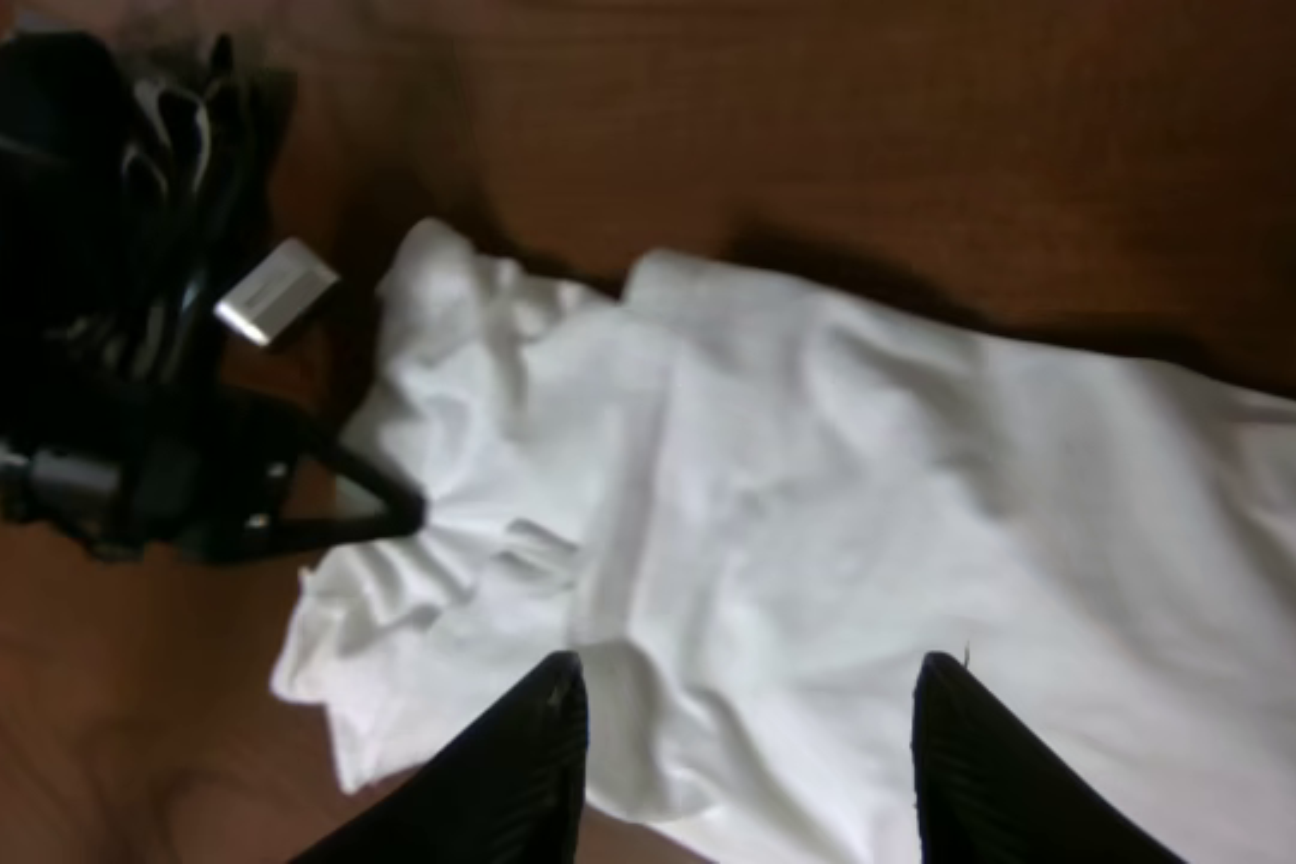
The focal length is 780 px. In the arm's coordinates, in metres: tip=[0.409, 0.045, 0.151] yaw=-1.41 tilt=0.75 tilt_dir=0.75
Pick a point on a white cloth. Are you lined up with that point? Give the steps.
White cloth: at (783, 488)
Going straight down, the gripper lands at: (1000, 627)
Gap right in the picture ≈ -0.071 m
Gap up in the picture ≈ 0.045 m
Picture right, in the arm's axes = (cos(yaw), sin(yaw)) = (cos(-1.41), sin(-1.41)) = (0.160, -0.987)
Picture up, in the arm's axes = (-sin(yaw), cos(yaw)) = (0.987, 0.160)
Move = gap right × picture right + gap up × picture up = -0.071 × (0.160, -0.987) + 0.045 × (0.987, 0.160) = (0.033, 0.077) m
New position = tip + move = (0.409, 0.045) + (0.033, 0.077) = (0.442, 0.122) m
Distance to move = √(0.033² + 0.077²) = 0.084 m
Lined up (within 0.02 m)? 0.084 ≥ 0.02, so no
